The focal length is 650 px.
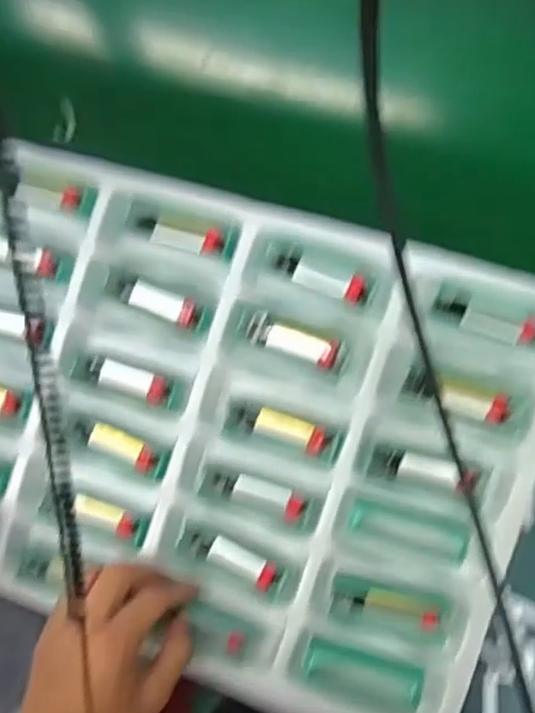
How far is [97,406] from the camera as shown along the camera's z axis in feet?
1.53

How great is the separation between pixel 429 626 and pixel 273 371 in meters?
0.20

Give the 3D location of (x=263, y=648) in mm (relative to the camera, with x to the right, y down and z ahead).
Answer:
(-3, 205, 434)

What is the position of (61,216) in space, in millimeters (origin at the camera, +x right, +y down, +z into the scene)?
(-150, -100, 498)

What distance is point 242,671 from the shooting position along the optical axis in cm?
42.1

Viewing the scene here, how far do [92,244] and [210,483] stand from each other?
193 mm

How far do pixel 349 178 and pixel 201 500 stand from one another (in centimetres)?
42.3

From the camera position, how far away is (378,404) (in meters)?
0.43

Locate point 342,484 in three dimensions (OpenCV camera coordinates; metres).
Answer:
(0.051, 0.086, 0.424)

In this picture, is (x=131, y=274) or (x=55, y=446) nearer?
(x=55, y=446)

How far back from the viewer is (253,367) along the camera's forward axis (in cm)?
45.0

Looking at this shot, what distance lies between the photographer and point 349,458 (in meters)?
0.43

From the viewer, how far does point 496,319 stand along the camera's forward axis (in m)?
0.43

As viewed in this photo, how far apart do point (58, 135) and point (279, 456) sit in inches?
14.35

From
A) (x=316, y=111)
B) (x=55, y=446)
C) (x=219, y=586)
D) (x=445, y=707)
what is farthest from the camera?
(x=316, y=111)

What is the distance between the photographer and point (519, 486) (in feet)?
1.33

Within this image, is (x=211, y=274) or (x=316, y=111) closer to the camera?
(x=211, y=274)

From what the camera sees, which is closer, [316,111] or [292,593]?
[292,593]

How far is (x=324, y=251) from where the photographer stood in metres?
0.45

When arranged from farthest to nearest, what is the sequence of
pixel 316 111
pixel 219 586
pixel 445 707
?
pixel 316 111 > pixel 219 586 > pixel 445 707

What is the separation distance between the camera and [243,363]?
0.45 meters

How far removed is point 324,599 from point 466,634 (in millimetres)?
95
